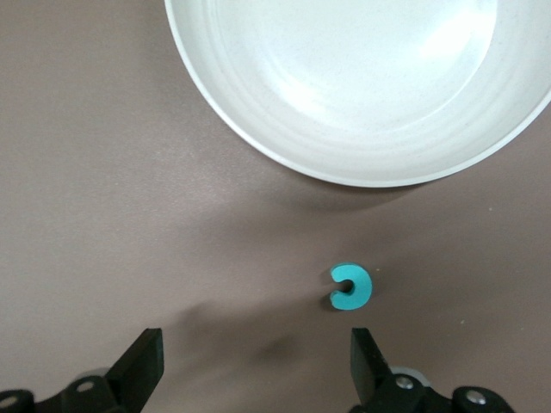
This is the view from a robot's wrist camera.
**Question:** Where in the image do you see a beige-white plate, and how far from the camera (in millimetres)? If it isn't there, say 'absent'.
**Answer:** (x=344, y=85), 176 mm

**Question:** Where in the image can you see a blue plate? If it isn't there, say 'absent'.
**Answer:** absent

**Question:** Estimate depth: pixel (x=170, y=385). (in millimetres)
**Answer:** 187

